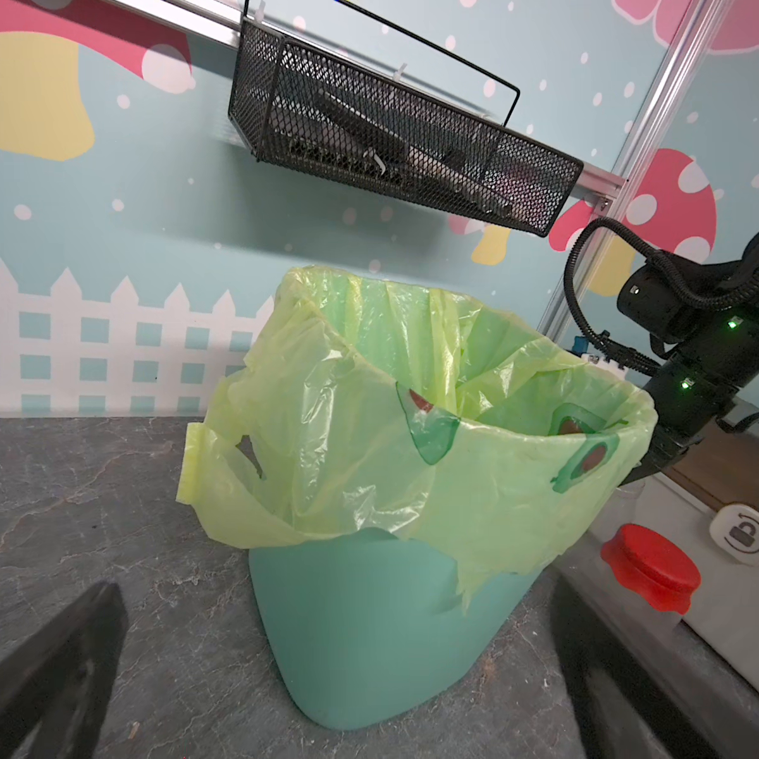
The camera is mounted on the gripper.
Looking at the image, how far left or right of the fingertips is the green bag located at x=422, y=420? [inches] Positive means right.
1.5
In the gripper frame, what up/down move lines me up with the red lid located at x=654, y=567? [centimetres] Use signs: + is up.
-21.2
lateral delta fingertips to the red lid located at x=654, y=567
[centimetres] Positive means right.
26.9
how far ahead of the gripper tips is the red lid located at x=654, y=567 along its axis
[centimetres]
18.4
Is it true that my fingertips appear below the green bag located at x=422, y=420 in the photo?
yes
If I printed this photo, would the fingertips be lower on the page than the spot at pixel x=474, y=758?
no
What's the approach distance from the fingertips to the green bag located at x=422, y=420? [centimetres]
8.8
